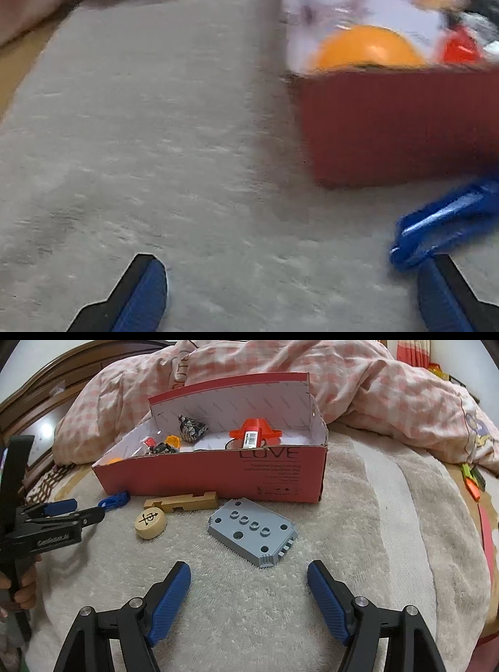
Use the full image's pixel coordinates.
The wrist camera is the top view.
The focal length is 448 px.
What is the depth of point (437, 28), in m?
0.19
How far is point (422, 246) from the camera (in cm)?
12.2
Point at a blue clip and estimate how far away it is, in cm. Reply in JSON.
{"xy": [456, 216], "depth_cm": 12.3}
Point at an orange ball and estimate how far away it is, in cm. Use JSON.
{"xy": [365, 47], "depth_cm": 12.8}
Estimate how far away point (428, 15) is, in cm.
19.5
